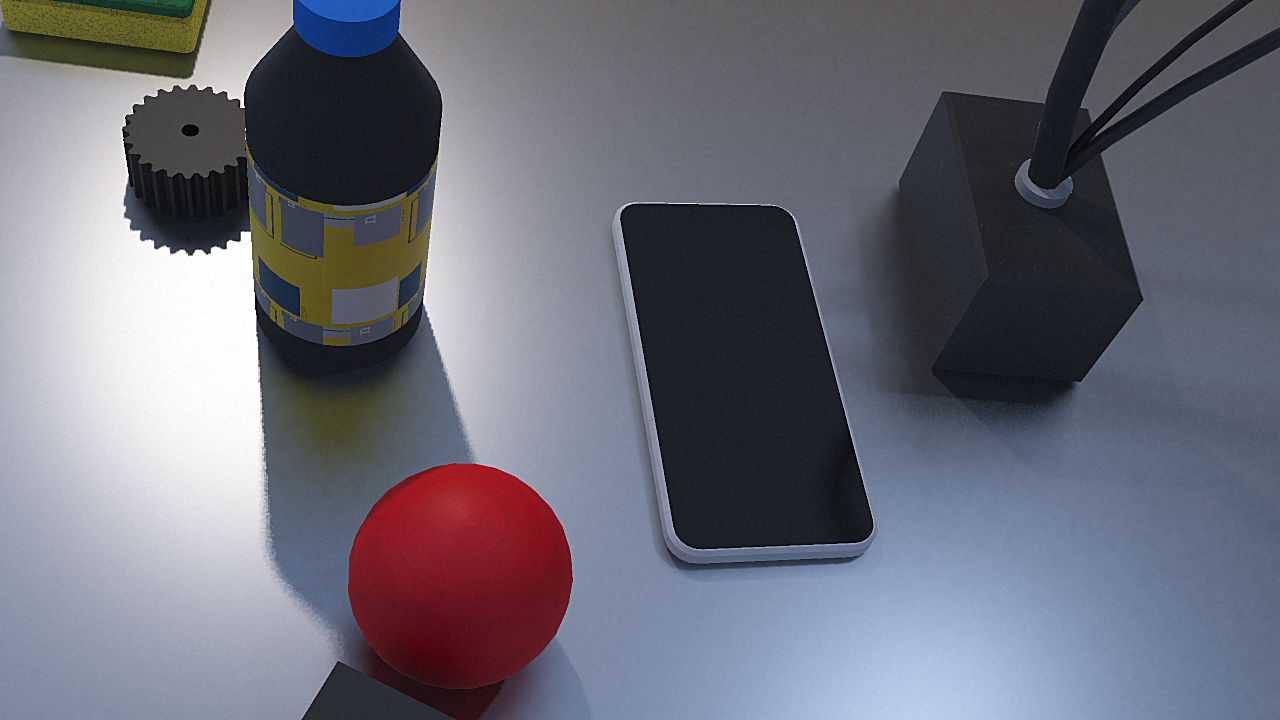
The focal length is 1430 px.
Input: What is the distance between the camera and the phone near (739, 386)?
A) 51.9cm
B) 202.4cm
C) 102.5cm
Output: A
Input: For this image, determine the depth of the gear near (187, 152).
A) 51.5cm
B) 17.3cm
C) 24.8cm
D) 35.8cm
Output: A
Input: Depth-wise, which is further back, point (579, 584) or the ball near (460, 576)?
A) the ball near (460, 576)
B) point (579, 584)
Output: B
